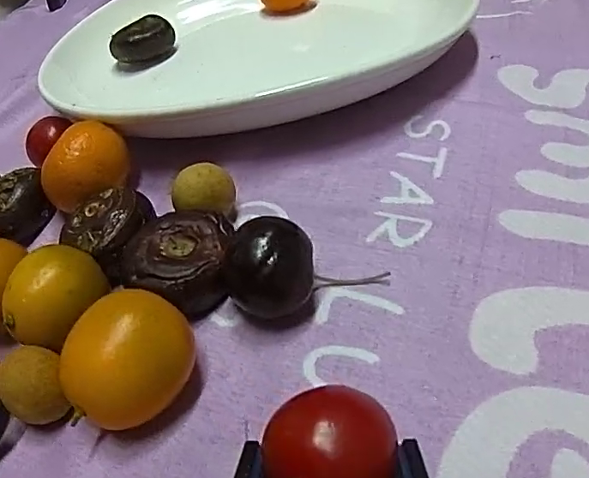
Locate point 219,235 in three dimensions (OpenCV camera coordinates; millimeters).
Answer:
(-24, -2, 170)

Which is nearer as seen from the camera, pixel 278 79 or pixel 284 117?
pixel 284 117

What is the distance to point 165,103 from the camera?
0.267 meters

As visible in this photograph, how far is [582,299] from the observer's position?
14.5 centimetres

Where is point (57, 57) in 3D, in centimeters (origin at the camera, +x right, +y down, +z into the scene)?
(-14.7, -11.7, 29.3)

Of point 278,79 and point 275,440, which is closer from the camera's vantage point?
point 275,440

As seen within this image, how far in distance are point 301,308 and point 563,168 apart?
0.392 ft

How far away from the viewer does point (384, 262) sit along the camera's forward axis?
0.171 m

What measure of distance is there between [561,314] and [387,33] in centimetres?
20.2

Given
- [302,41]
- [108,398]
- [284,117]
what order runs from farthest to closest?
[302,41] → [284,117] → [108,398]

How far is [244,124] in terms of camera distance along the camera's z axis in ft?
0.698

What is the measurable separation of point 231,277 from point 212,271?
0.012m

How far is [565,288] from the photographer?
15.0 centimetres

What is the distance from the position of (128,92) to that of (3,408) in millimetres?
198

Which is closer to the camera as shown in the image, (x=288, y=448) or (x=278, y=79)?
(x=288, y=448)

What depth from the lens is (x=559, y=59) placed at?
25.4 centimetres

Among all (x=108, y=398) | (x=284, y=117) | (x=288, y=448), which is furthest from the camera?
(x=284, y=117)

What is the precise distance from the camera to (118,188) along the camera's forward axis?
0.196 metres

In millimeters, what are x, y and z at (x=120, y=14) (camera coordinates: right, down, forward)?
(-127, -166, 346)

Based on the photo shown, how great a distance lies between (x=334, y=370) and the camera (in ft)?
0.477

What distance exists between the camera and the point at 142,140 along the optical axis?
25.3cm

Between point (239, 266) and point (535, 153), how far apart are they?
0.430 feet
